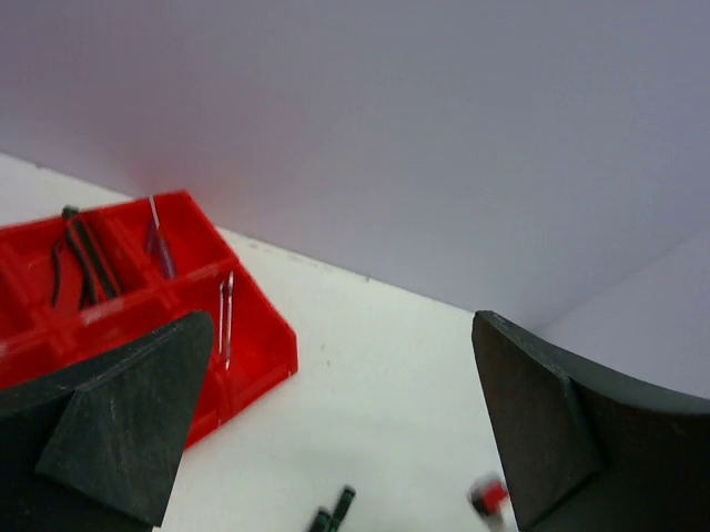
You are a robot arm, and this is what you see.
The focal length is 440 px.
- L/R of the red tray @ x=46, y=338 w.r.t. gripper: left
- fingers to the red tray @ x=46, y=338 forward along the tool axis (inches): 5.3
